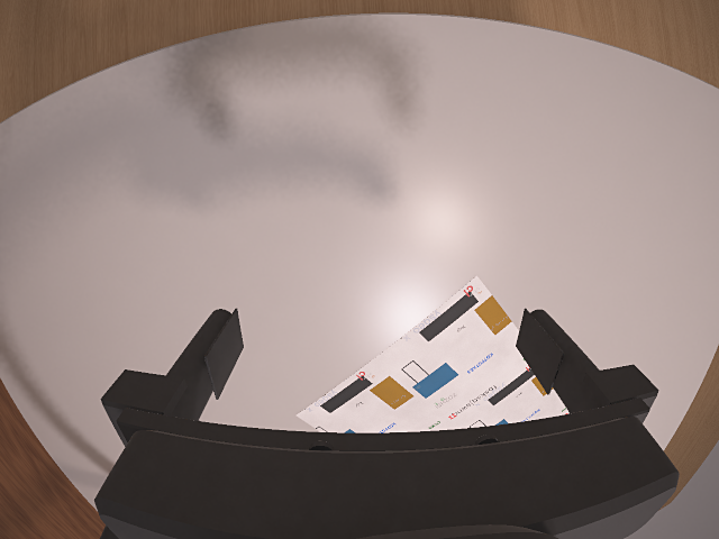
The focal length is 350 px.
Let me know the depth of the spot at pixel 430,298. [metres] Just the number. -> 0.268
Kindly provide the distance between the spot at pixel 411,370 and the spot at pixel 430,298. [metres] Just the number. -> 0.071
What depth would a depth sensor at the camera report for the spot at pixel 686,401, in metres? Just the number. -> 0.374
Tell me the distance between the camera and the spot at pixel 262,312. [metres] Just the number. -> 0.266
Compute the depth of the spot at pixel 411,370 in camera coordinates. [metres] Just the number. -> 0.293
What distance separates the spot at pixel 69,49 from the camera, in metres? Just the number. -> 0.831
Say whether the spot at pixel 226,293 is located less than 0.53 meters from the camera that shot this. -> Yes.
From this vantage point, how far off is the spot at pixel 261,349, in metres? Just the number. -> 0.279
